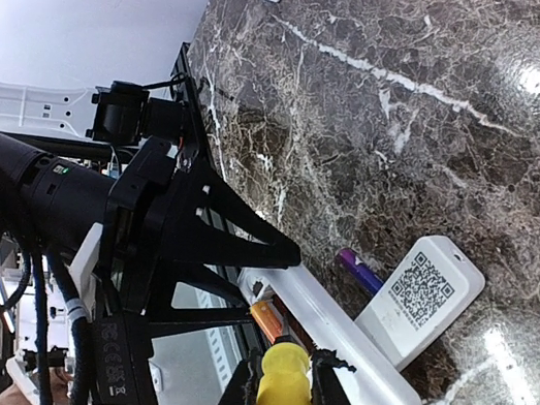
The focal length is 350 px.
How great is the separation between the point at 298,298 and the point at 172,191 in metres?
0.08

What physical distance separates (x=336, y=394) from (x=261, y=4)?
1.267 ft

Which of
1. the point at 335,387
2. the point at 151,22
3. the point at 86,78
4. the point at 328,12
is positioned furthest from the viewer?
the point at 86,78

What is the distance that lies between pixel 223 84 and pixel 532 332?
1.327ft

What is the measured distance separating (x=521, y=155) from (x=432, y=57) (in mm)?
77

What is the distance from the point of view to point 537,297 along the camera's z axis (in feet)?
0.38

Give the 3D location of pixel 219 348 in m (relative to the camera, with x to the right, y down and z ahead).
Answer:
(-0.056, 0.160, 0.364)

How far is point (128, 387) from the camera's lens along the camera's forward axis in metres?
0.11

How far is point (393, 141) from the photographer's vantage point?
0.19 metres

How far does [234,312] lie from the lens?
0.21 metres

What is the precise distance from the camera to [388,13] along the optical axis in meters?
0.20

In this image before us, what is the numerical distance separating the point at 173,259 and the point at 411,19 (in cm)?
18.9

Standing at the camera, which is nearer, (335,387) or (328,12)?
(335,387)

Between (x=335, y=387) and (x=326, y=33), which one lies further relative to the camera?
(x=326, y=33)

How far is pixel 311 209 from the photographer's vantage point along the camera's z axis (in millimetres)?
254

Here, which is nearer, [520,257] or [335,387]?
[335,387]

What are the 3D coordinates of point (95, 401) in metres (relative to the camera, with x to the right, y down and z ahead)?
(-0.062, 0.071, 0.102)

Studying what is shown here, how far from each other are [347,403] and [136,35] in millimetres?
662

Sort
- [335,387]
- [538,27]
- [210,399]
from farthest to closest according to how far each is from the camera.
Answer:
[210,399] → [538,27] → [335,387]

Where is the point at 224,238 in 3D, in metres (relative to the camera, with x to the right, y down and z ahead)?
(-0.021, 0.017, 0.164)

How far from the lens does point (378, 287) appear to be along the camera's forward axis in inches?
7.30

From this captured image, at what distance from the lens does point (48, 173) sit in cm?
16.1

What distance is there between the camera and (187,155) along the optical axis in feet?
1.60
